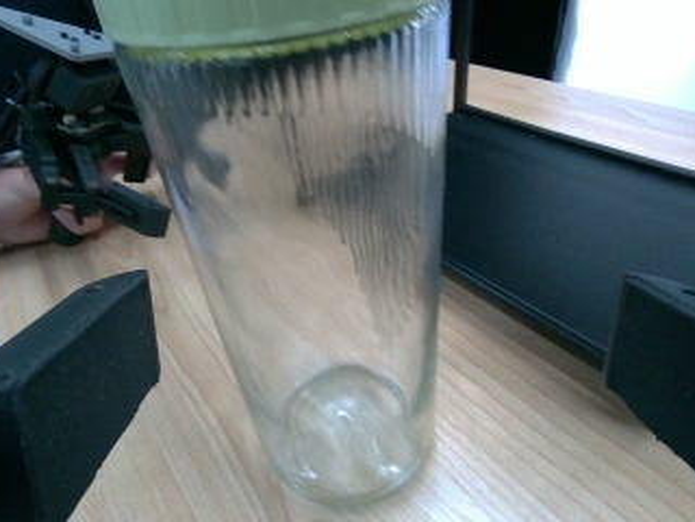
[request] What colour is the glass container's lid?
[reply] Pale green
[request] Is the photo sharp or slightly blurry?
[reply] Slightly blurry
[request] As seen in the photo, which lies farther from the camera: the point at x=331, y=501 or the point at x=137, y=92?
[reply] The point at x=331, y=501
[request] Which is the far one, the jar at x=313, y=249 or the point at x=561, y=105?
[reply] The point at x=561, y=105
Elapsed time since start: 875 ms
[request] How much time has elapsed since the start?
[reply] 875 ms have elapsed since the start.
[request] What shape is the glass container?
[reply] It is a tall, roughly cylindrical shape with a round base.
